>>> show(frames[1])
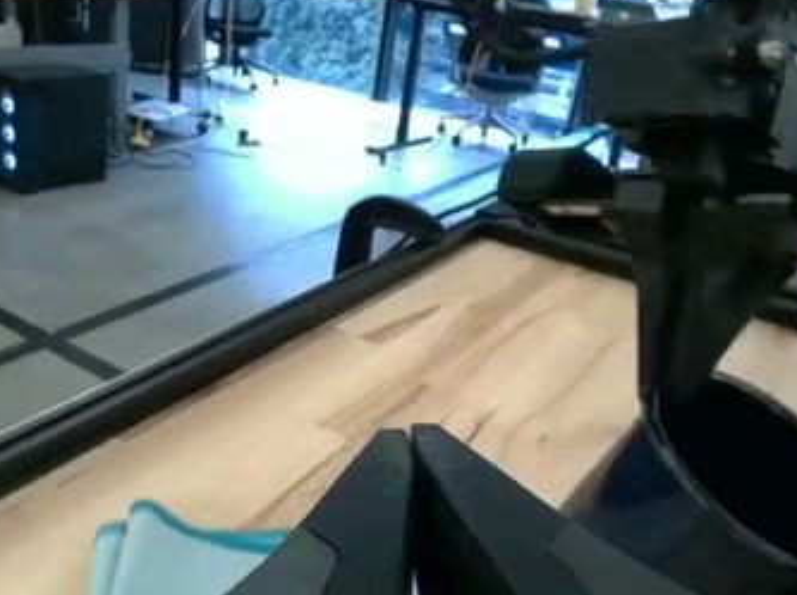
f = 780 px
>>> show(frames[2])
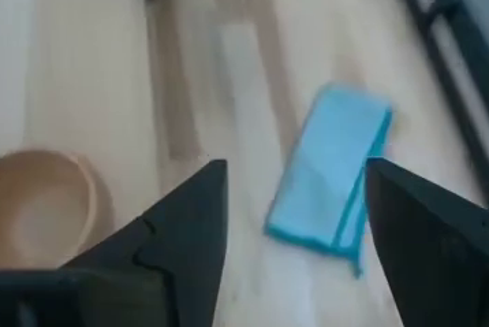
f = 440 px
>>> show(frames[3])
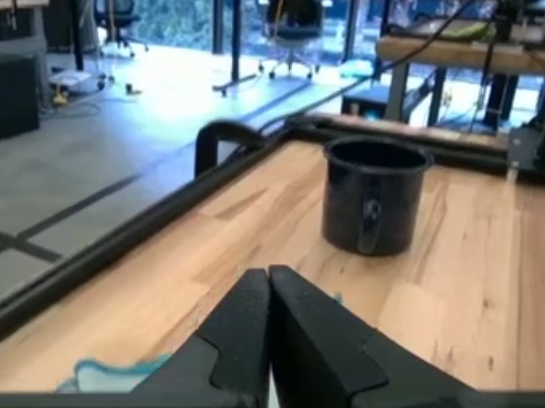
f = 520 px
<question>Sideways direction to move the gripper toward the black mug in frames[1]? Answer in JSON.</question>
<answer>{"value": "right"}</answer>
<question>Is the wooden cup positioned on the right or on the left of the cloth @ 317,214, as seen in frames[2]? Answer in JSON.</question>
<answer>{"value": "left"}</answer>
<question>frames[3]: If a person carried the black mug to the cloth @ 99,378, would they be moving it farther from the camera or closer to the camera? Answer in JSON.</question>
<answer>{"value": "closer"}</answer>
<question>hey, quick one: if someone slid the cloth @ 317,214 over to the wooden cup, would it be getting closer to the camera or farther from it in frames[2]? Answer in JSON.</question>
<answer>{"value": "closer"}</answer>
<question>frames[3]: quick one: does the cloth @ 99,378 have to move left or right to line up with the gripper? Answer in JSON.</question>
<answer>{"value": "right"}</answer>
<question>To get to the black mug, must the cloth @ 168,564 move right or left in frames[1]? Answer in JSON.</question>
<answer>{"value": "right"}</answer>
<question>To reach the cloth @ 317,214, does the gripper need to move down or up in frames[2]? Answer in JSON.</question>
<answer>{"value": "down"}</answer>
